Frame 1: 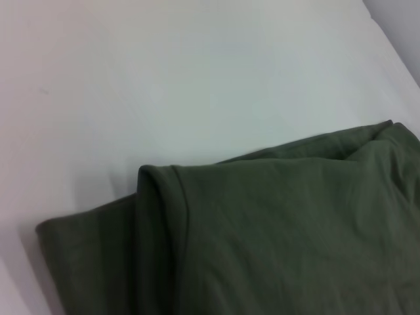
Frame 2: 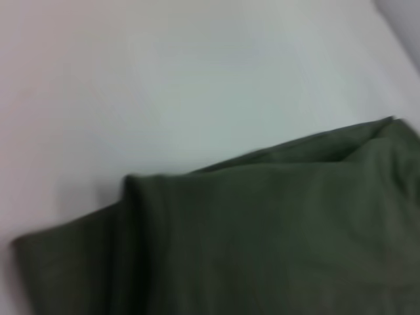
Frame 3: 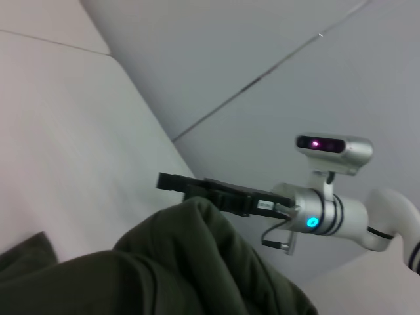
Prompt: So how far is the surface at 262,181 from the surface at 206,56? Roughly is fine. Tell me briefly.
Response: Roughly 27 centimetres.

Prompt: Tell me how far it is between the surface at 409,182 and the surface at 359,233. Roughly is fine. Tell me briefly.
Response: Straight line: 26 centimetres.

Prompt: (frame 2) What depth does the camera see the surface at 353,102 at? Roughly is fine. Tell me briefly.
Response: The camera is 50 centimetres from the surface at 353,102.

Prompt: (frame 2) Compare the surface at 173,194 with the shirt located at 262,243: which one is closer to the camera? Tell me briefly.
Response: The surface at 173,194 sits closer.

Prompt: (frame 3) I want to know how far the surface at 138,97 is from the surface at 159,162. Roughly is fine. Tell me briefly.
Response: I get 16 centimetres.

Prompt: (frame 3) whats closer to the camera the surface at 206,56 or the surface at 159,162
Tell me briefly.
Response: The surface at 159,162 is closer to the camera.

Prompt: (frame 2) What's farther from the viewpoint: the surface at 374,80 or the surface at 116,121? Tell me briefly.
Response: the surface at 374,80

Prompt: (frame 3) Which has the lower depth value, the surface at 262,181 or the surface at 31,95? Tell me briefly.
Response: The surface at 31,95 is in front.

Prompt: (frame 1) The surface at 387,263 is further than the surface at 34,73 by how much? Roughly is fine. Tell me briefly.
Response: That's about 14 centimetres.

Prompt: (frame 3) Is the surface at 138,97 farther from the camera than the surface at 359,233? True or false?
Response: true

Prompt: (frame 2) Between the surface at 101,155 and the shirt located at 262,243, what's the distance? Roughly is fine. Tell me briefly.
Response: 11 centimetres or so.

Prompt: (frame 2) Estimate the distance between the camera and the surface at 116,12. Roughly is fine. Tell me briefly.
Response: About 28 centimetres from the camera.

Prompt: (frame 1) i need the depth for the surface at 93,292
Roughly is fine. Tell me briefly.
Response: Looks like 18 centimetres.

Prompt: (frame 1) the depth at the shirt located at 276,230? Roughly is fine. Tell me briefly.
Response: About 27 centimetres.

